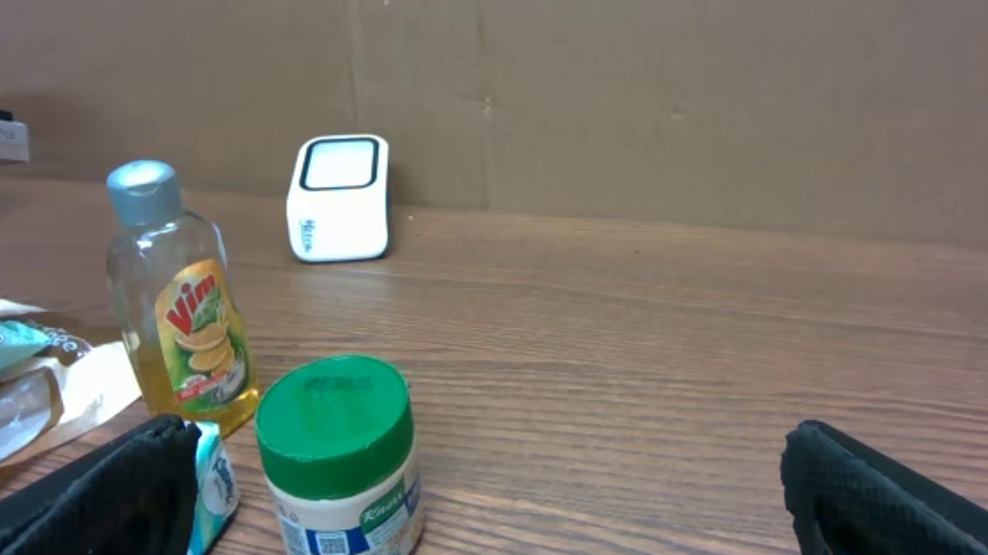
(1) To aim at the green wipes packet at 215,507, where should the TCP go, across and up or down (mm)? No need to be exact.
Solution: left 141 millimetres, then down 166 millimetres
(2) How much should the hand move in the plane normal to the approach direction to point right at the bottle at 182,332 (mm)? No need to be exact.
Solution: left 174 millimetres, then down 106 millimetres
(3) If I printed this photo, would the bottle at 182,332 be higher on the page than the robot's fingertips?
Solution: yes
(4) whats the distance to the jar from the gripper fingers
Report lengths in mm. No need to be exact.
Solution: 172 millimetres
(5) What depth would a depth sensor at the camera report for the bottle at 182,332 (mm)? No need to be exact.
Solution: 311 millimetres
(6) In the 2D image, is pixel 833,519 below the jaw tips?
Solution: yes
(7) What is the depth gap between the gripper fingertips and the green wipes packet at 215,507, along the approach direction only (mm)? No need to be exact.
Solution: 128 millimetres
